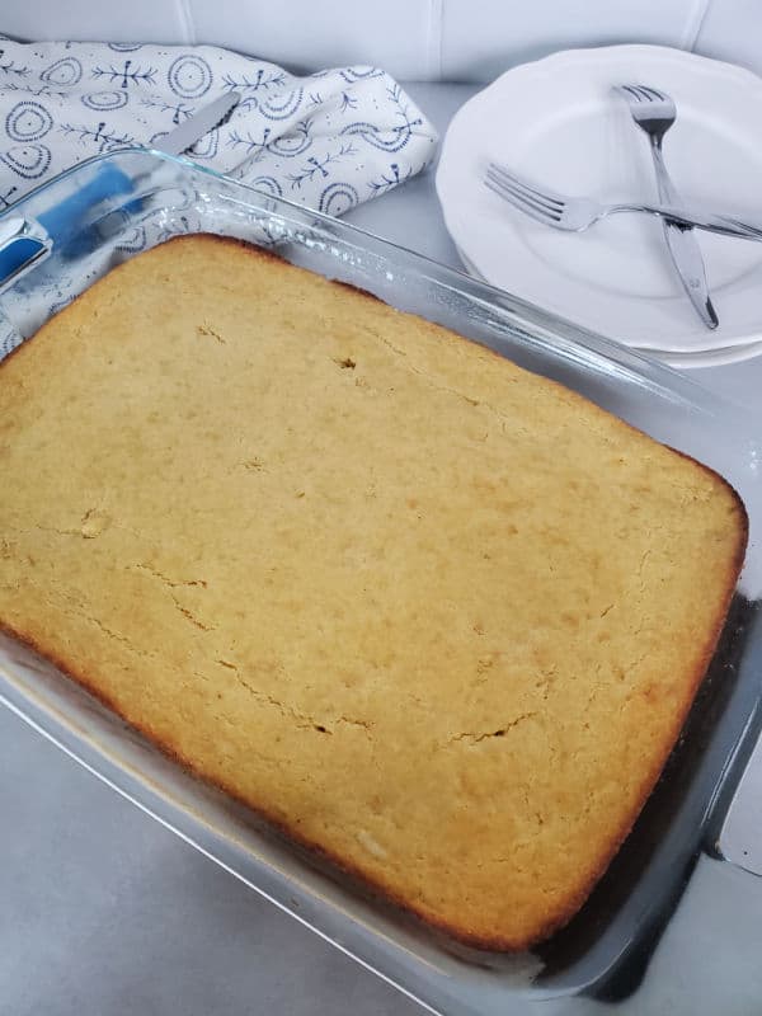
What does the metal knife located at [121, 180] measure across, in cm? around 1.7 cm
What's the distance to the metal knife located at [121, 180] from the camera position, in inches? around 32.4 in
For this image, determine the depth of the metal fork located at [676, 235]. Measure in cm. around 84.8 cm
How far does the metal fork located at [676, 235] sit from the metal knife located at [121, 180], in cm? around 34.4 cm
